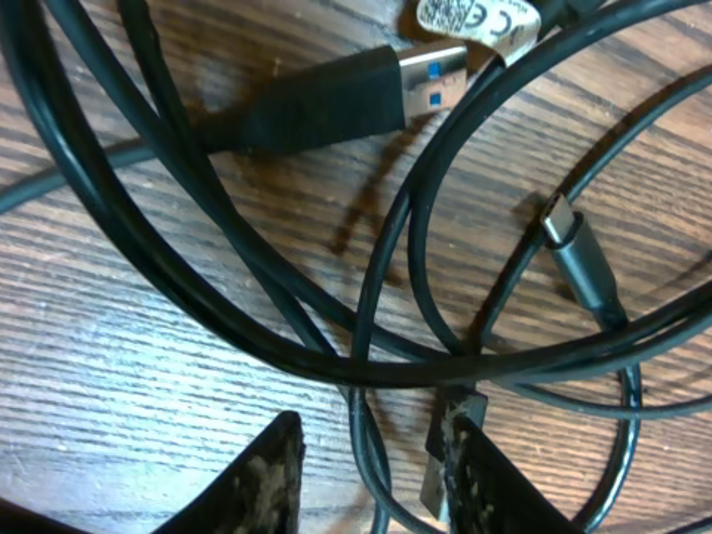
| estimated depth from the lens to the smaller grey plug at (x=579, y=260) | 10.2 centimetres |
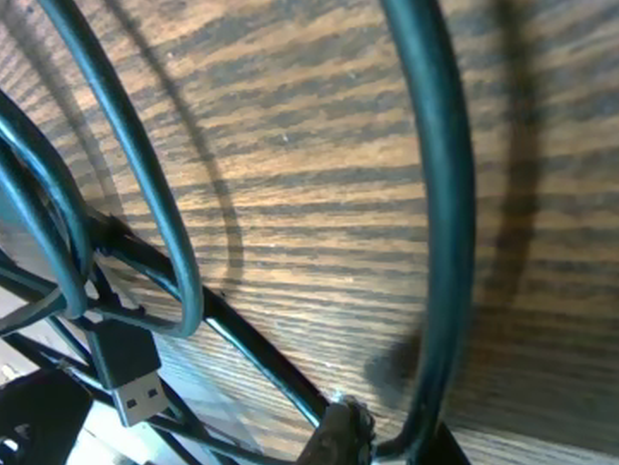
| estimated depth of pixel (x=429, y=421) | 7.5 centimetres |
